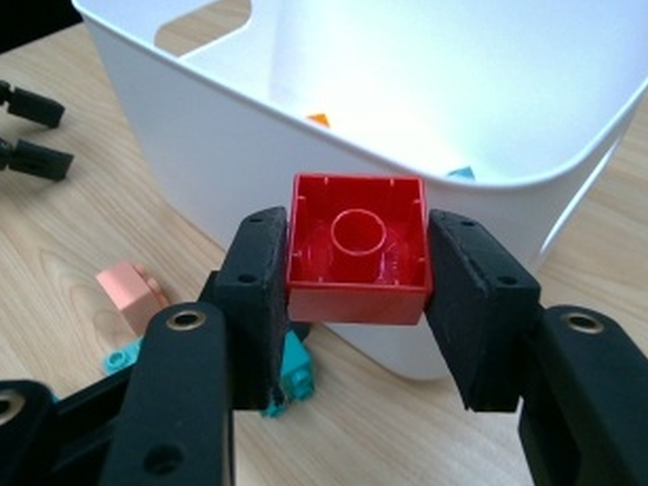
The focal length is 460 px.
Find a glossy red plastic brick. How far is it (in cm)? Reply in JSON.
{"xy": [359, 277], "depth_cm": 10.1}
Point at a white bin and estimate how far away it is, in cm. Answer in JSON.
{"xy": [484, 75], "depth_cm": 28.8}
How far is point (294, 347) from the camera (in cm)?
22.2
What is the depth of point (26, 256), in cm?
31.2
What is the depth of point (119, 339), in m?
0.266
